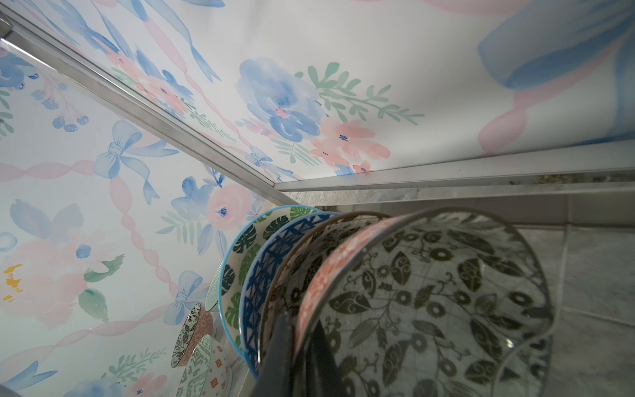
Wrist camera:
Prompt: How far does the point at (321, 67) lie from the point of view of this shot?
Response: Close to 22.3 cm.

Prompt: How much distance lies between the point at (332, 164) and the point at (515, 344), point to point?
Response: Around 31.6 cm.

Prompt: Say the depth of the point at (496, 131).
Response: Close to 18.9 cm.

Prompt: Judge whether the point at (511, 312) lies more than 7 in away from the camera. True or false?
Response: false

